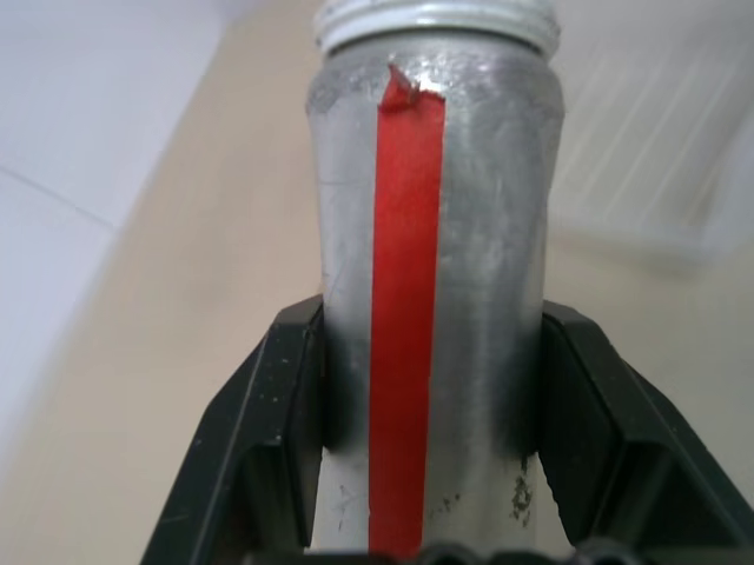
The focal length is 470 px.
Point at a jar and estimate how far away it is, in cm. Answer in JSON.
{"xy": [431, 246], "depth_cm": 6.6}
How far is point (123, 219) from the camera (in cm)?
46.8
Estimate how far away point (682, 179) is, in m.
0.154
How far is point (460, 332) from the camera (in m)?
0.069
